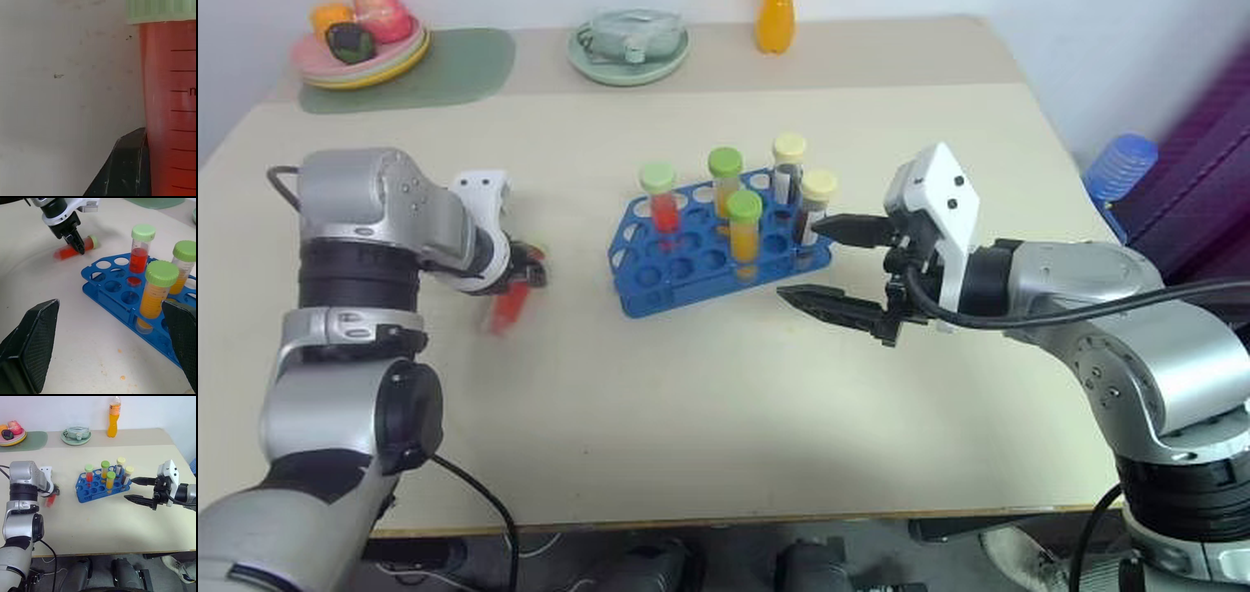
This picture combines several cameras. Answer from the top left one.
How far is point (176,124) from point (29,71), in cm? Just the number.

5.2

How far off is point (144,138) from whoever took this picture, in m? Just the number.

0.087

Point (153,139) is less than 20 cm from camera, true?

yes

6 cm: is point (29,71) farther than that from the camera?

yes

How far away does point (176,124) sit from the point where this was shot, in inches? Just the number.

3.0

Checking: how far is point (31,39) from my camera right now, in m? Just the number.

0.106

